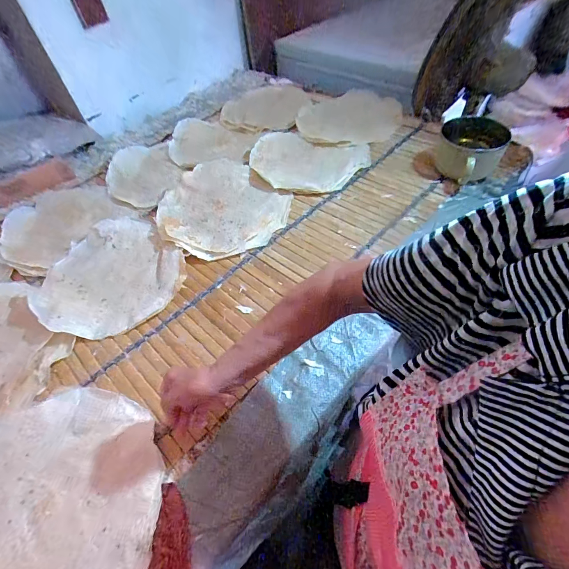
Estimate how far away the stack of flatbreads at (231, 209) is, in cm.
76.0
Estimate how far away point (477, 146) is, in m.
0.70
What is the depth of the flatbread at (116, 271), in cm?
66.9
